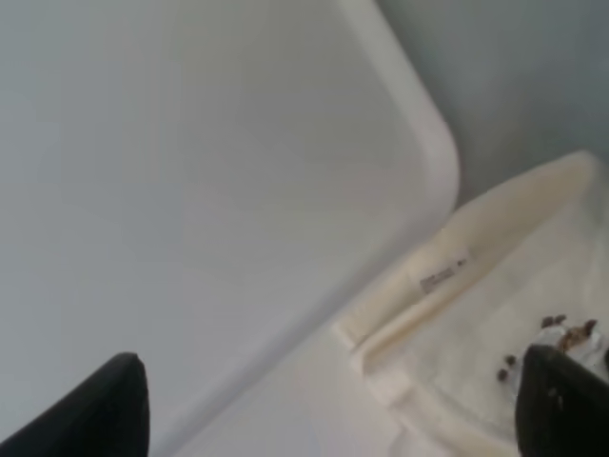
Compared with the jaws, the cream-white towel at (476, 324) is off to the right.
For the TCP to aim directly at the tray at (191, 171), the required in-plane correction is 5 centimeters to the left and 1 centimeter up.
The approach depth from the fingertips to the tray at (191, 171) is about 11 centimeters.
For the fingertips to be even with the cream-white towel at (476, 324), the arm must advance 13 centimeters.
